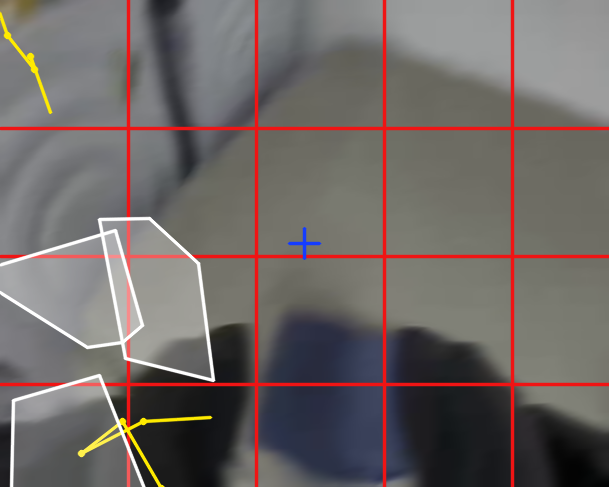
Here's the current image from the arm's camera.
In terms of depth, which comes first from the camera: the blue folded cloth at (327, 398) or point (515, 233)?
The blue folded cloth at (327, 398)
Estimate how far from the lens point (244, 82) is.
793 millimeters
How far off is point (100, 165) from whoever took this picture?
490 millimeters
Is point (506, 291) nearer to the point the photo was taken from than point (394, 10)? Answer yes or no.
Yes
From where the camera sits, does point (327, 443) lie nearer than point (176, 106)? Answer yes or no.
Yes
